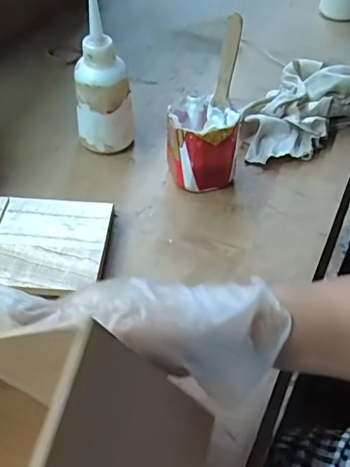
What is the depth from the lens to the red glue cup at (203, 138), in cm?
49.6
